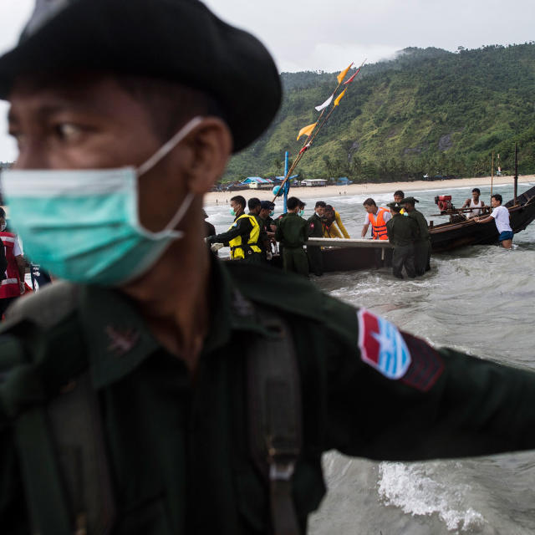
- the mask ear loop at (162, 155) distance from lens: 24.5 inches.
